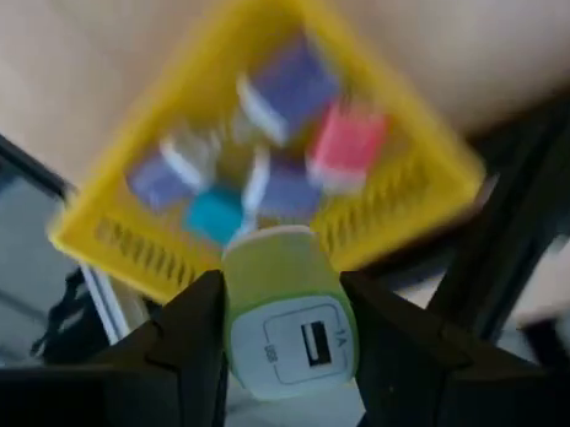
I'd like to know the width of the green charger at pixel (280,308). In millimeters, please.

26 mm

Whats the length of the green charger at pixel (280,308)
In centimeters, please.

4.1 cm

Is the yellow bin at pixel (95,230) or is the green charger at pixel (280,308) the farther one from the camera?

the yellow bin

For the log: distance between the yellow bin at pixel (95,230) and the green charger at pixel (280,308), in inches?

5.4 in

